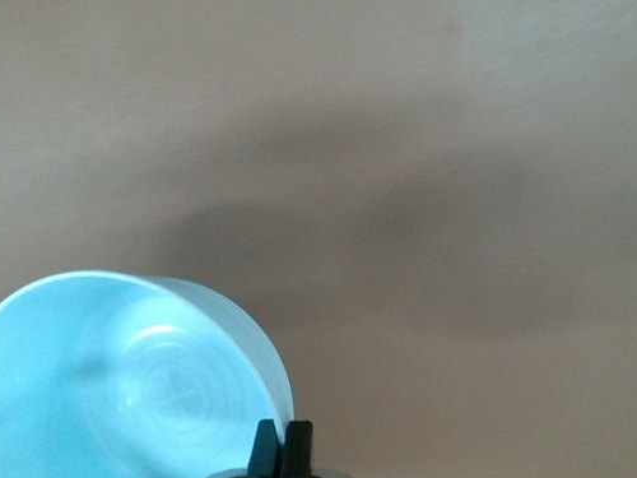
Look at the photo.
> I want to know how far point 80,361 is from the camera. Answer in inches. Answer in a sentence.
Measured from the camera, point 80,361 is 8.0 in away.
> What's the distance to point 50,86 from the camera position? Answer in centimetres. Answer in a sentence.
Point 50,86 sits 33.4 cm from the camera.
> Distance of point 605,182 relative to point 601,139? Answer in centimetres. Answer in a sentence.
distance from point 601,139 to point 605,182 is roughly 2.5 cm
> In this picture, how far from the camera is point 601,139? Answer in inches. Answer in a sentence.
The depth of point 601,139 is 10.9 in.
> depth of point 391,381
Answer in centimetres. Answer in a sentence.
The distance between the lens and point 391,381 is 34.8 cm.
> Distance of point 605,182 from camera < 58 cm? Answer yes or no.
Yes
